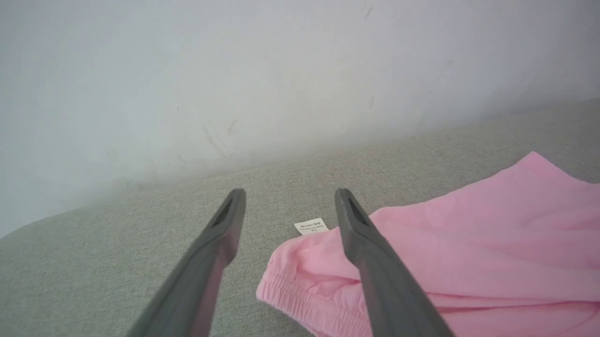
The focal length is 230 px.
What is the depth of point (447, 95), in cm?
39.1
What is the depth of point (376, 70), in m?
0.335
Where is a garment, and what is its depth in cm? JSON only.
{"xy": [468, 253], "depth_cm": 18.7}
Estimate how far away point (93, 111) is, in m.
0.297
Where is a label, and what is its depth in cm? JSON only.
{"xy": [311, 226], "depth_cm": 22.2}
